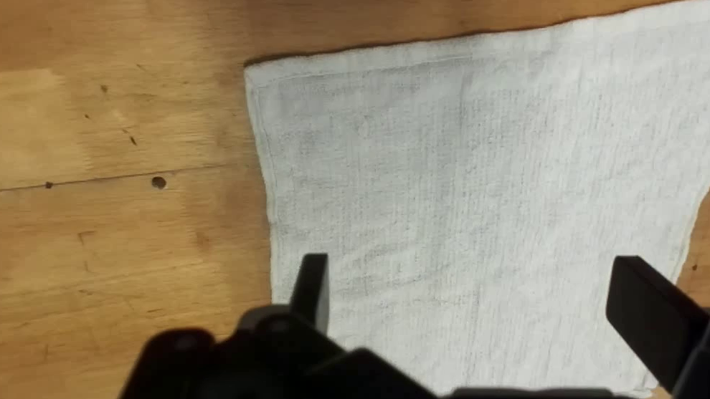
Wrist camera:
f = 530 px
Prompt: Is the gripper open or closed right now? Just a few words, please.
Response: It is open.

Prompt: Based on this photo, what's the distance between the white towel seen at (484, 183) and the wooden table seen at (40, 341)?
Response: ~36.0 cm

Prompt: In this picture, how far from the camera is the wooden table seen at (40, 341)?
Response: ~40.8 cm

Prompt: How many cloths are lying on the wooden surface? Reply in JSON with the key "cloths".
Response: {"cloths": 1}

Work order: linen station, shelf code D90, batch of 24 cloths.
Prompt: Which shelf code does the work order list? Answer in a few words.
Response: Shelf code D90.

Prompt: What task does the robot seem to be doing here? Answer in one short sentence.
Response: It seems to be handling a cloth laid out on a wooden surface, perhaps to fold it.

